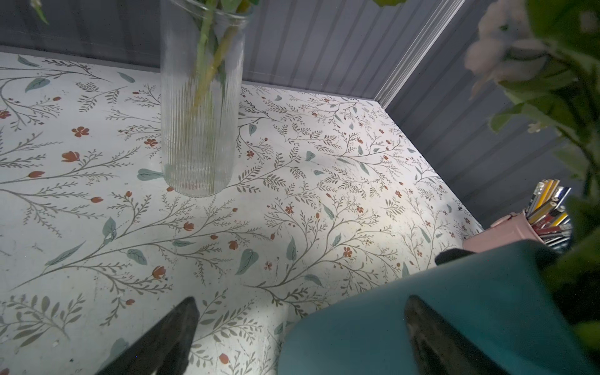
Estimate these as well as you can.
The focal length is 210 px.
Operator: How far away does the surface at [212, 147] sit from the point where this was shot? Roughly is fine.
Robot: roughly 0.24 m
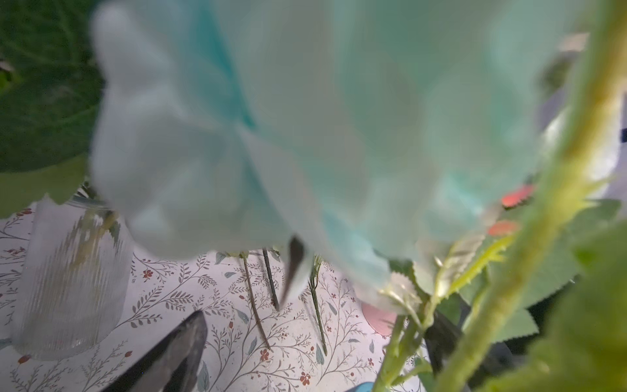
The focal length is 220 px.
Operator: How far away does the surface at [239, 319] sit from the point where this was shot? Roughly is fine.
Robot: roughly 0.37 m
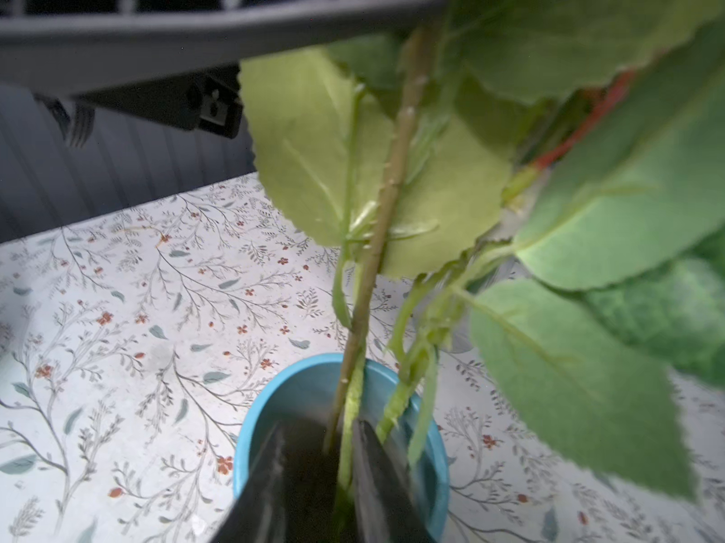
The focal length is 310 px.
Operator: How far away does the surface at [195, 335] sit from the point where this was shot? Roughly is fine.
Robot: roughly 0.36 m
